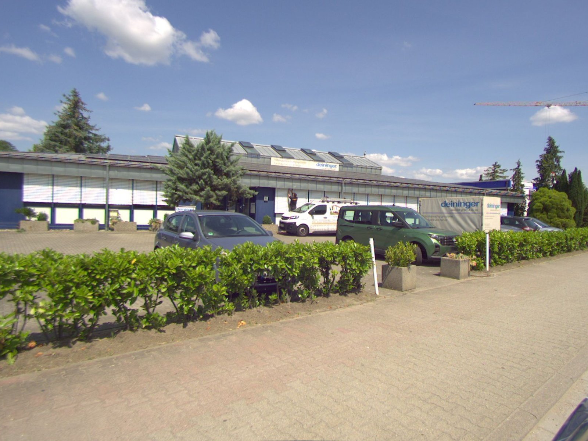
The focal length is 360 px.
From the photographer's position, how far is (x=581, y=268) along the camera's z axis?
10199mm

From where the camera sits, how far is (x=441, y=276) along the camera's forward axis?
856cm

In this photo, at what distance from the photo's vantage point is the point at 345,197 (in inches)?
864

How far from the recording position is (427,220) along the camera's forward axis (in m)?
11.5

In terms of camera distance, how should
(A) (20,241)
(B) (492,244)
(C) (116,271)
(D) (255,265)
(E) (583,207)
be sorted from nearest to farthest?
1. (C) (116,271)
2. (D) (255,265)
3. (B) (492,244)
4. (A) (20,241)
5. (E) (583,207)

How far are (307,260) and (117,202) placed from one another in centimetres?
1599

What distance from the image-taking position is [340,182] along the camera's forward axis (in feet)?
77.0

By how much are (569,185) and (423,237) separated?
27546mm

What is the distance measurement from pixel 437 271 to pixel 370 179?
16.2 m

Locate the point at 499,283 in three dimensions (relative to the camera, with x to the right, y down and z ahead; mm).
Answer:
(4416, 1294, 7706)

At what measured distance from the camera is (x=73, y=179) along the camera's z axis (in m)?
17.9

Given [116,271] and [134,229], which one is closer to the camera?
[116,271]

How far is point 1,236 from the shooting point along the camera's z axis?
14429mm

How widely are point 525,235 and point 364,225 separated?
5.12m

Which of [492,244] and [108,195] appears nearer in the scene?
[492,244]

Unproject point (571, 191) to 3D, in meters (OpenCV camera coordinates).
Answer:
(22.97, -2.34, 29.53)

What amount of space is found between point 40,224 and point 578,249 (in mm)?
24078

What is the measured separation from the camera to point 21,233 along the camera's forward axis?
15.7m

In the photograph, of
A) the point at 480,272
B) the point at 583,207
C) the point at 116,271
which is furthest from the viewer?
the point at 583,207

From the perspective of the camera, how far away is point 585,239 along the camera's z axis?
16.6 m

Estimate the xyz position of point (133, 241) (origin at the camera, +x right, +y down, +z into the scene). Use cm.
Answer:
(-612, 79, 1415)

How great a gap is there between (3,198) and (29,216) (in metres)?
1.25

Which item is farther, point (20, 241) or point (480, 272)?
point (20, 241)
